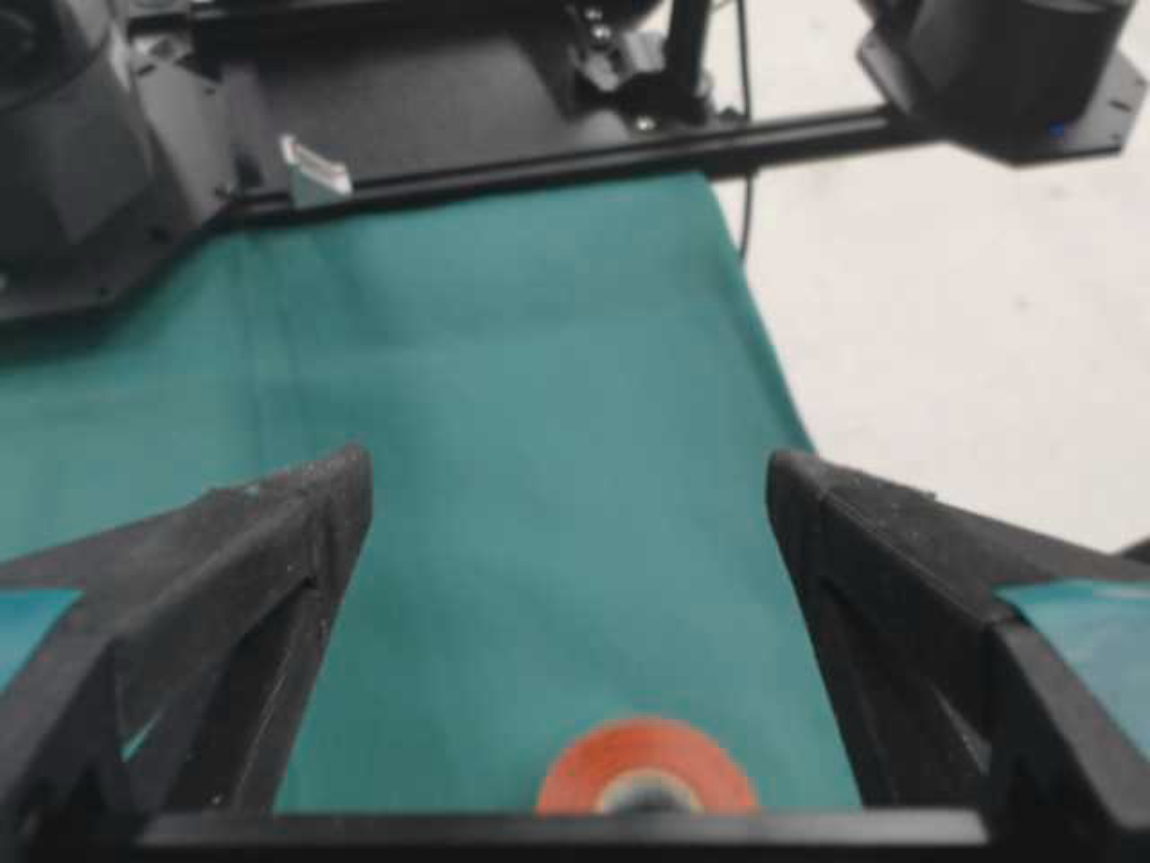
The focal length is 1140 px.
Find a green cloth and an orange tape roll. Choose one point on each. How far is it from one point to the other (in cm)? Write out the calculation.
Green cloth: at (548, 364), depth: about 51.9 cm
Orange tape roll: at (636, 765), depth: about 38.4 cm
Offset across the image: about 14.5 cm
Depth offset = 51.9 - 38.4 = 13.5 cm
Straight-line distance = sqrt(offset across the image^2 + depth offset^2) = sqrt(14.5^2 + 13.5^2) = 19.8 cm
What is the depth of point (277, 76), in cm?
65.0
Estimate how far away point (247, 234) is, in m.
0.561
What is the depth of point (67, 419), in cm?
48.6
